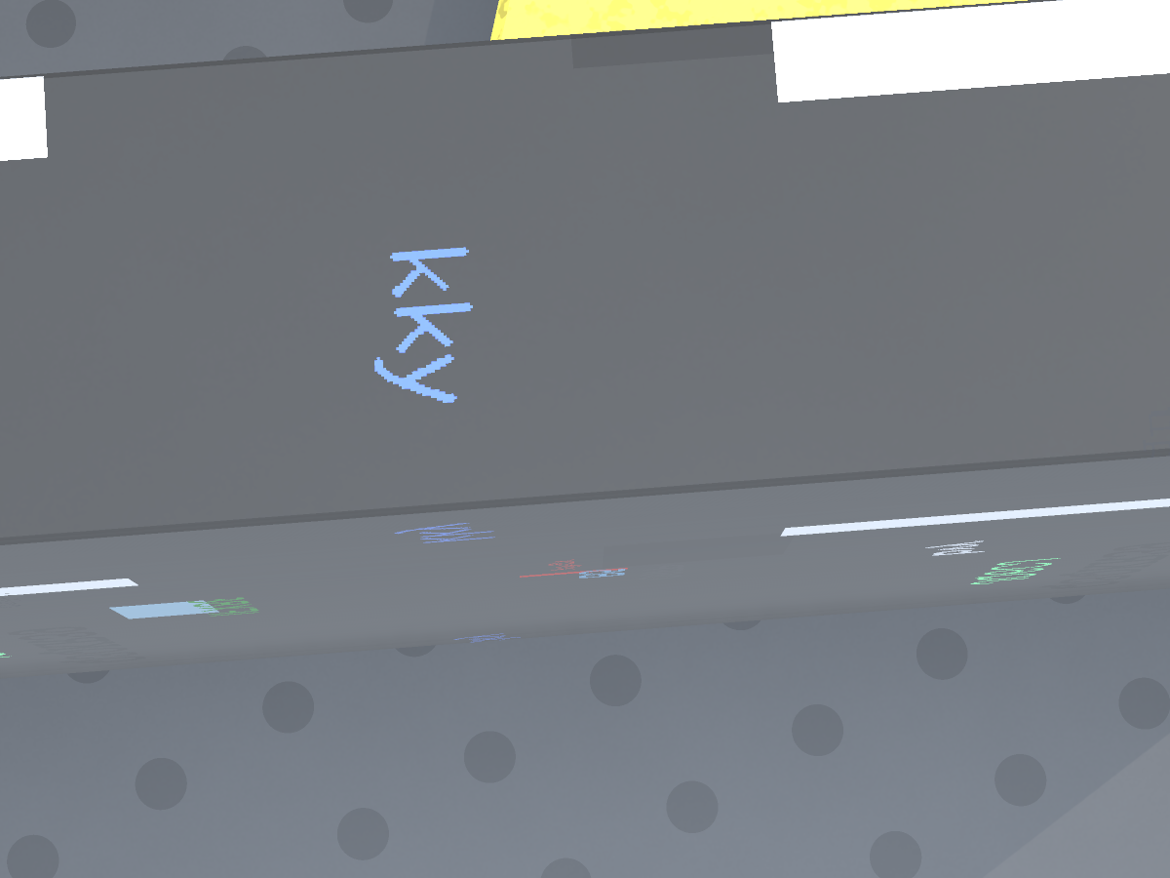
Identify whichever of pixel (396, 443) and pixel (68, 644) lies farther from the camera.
Pixel (68, 644) is the more distant one.

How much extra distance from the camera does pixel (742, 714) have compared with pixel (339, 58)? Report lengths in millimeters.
Just about 182 millimetres.

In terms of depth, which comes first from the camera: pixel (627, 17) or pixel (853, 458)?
Pixel (853, 458) is nearer the lens.

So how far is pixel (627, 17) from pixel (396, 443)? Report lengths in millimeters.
I get 197 millimetres.

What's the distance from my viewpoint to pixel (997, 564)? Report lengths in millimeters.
458 millimetres, roughly.

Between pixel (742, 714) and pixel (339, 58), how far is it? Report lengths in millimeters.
Best guess: 212 millimetres.

